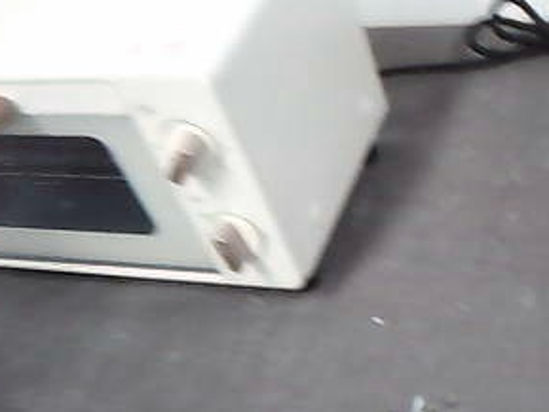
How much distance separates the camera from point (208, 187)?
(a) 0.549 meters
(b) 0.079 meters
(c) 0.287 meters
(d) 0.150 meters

(a)

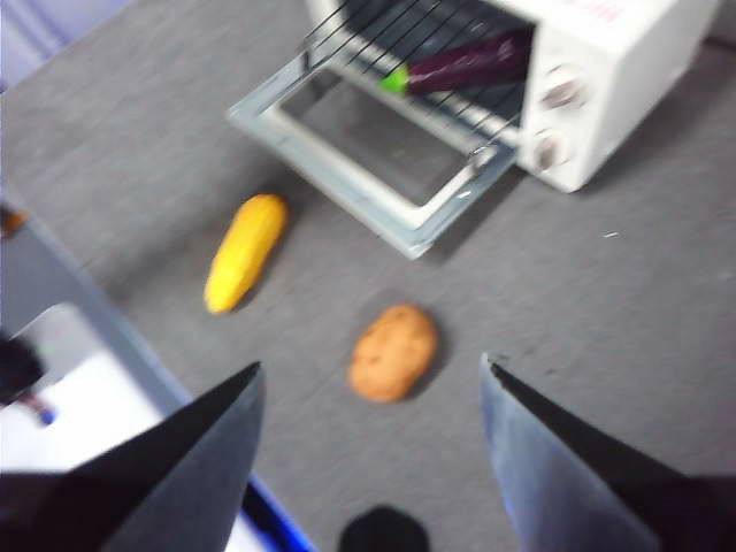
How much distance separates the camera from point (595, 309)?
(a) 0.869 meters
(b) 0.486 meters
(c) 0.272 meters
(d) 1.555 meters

(b)

